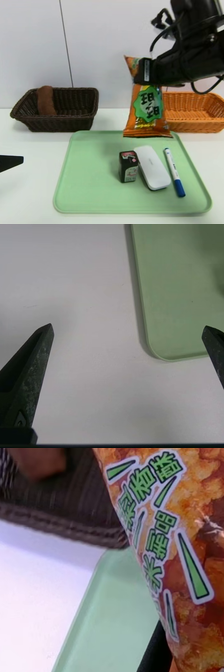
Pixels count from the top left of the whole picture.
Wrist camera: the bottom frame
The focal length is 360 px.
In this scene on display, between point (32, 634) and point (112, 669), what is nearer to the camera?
point (112, 669)

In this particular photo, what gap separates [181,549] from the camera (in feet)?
0.211

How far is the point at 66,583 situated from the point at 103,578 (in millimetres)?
49

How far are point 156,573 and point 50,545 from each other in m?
0.420

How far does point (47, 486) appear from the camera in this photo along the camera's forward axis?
1.661ft

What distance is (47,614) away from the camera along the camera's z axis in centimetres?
44.9

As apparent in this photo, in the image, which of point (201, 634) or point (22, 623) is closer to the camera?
point (201, 634)

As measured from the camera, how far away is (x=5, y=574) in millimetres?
498

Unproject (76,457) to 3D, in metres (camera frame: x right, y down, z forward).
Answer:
(-0.041, -0.129, 0.498)

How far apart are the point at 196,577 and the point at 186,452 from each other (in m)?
0.025

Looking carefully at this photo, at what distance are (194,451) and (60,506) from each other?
1.399 feet

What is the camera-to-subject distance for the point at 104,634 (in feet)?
1.322

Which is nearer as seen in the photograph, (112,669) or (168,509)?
(168,509)

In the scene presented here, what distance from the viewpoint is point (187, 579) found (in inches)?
2.50

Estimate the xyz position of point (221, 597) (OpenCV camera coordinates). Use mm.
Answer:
(18, 6, 59)

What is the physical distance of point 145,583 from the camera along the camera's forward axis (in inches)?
15.77

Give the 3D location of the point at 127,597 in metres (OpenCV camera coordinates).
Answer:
(0.018, 0.041, 0.404)

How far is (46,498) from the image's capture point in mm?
501

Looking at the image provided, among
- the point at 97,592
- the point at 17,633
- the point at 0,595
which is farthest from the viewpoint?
the point at 0,595

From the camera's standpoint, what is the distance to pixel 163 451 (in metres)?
0.072

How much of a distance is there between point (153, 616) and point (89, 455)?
0.230 metres

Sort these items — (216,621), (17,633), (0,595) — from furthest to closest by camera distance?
(0,595) > (17,633) > (216,621)

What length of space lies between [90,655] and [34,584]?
0.121 m
